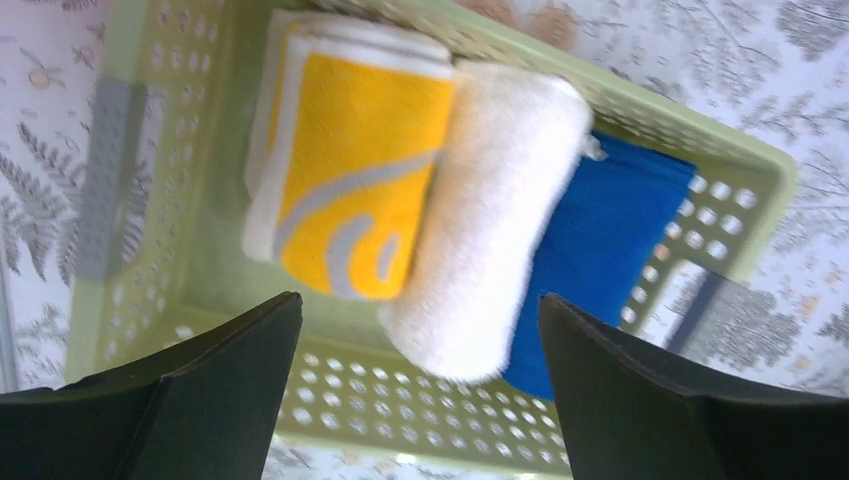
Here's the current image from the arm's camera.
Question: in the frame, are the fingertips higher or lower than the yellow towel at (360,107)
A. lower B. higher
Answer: A.

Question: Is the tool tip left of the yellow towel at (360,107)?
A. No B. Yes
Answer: A.

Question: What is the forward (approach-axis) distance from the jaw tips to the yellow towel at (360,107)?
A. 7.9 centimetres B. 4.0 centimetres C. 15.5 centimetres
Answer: A.

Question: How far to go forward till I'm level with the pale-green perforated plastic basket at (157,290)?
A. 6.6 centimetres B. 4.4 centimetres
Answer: B.

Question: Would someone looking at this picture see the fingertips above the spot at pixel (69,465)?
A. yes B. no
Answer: A.

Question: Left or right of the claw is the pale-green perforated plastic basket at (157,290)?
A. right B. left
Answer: B.

